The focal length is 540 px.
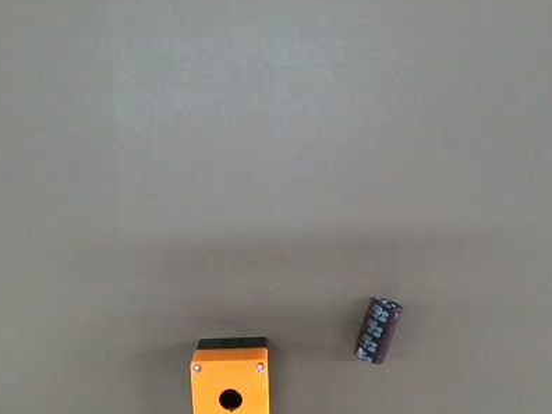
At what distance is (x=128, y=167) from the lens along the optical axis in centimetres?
52.8

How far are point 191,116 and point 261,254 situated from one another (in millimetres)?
150

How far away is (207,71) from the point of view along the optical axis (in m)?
0.518

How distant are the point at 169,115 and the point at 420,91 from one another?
23.9 centimetres

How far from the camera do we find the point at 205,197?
532 mm

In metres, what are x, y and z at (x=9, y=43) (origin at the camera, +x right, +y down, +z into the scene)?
(-0.250, -0.152, 0.513)

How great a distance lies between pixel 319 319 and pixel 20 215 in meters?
0.318

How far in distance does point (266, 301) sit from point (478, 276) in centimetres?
21.7

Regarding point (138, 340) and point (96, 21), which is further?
point (138, 340)

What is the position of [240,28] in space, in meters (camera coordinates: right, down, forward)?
(-0.033, -0.164, 0.514)

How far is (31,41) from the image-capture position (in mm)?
513

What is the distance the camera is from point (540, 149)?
1.738ft

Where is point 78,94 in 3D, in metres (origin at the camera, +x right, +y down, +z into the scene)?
(-0.187, -0.106, 0.519)

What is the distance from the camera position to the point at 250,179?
1.740ft

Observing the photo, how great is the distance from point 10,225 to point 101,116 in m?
0.143

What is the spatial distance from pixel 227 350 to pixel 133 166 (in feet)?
0.660

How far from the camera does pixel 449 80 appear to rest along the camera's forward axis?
1.710ft

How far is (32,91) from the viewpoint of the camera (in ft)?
1.701

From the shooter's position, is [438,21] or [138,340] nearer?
[438,21]

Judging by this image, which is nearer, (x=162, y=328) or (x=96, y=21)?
(x=96, y=21)

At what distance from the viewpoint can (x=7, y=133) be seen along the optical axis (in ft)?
1.715
